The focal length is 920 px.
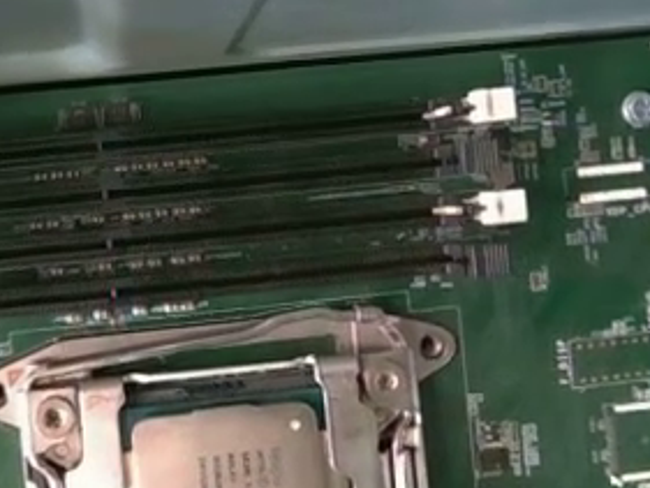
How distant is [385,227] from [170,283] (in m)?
0.047

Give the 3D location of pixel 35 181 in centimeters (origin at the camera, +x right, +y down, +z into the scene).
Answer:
(-6.0, -1.3, 18.6)

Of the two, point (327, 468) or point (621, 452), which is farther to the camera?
point (621, 452)

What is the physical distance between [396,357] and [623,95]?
0.078m

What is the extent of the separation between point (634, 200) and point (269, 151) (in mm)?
82

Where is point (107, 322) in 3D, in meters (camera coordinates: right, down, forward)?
(-0.046, 0.017, 0.191)

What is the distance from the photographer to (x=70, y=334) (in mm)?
190

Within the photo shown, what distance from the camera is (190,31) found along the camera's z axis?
15.8cm

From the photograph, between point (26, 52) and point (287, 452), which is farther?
point (287, 452)

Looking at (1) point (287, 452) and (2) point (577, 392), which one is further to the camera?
(2) point (577, 392)

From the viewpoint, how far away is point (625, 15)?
0.653ft

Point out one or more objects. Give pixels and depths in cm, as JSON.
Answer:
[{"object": "flat grey-silver square cpu", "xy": [223, 479], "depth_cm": 19.0}]

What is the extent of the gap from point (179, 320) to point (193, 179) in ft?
0.099

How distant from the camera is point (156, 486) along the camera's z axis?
18.8 cm

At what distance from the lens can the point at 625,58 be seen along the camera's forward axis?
0.701 ft

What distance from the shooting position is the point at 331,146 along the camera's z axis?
0.197 metres

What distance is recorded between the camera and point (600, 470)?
216 mm

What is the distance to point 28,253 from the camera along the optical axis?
185mm
